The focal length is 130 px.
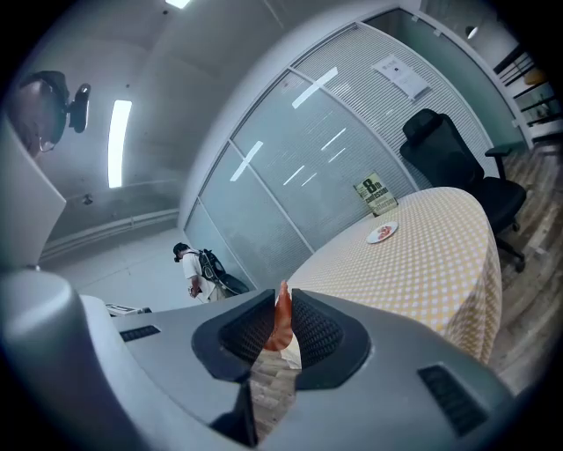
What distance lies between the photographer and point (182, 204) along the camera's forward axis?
89.13 inches

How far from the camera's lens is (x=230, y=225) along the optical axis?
176.7cm

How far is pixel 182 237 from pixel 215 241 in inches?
47.51

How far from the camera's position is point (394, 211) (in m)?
0.591

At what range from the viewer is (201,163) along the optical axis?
1.758 meters

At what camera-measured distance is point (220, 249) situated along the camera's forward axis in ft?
6.587

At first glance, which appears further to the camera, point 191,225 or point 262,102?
point 191,225

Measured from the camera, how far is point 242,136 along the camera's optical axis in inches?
53.71

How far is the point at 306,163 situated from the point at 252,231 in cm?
99.0

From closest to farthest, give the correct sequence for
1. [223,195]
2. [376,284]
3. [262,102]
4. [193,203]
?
[376,284], [262,102], [223,195], [193,203]

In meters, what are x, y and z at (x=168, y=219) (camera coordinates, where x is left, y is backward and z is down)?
(2.423, -2.332, -0.115)

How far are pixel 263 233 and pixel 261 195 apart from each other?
43.6 cm

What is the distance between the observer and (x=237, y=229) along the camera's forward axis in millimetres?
1712

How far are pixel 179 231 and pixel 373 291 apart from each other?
3439 millimetres

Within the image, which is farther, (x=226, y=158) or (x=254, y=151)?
(x=226, y=158)

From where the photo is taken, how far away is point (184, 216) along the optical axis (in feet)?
7.596

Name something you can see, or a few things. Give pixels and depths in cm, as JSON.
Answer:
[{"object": "orange shrimp", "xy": [282, 321], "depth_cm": 9.9}, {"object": "plate", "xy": [382, 232], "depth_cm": 50.1}]

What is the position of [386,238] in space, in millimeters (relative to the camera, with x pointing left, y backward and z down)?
(-416, -449, 52)
